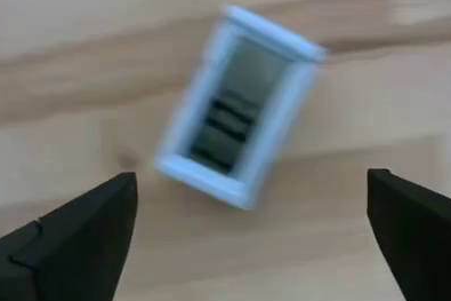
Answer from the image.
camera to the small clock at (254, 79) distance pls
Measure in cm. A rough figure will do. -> roughly 14 centimeters
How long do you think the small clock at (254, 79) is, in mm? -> roughly 67 millimeters
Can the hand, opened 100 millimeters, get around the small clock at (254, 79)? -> yep
